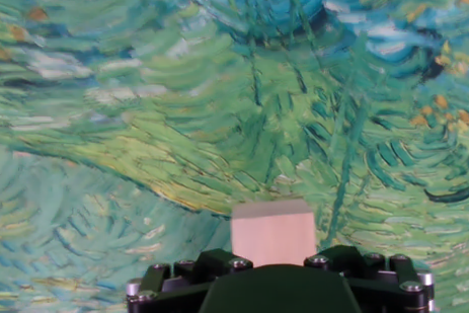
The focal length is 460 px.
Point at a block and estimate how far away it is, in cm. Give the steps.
Position in the image: (271, 225)
Edges: (231, 237), (314, 231)
Apparent size = √((314 − 231)² + (237 − 231)²) = 83 px
True size ≈ 5.9 cm
Depth = focal length × true size / apparent size = 460 × 5.9 / 83 = 32.7 cm
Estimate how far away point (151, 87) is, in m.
0.372
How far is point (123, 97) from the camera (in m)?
0.371
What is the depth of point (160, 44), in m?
0.371
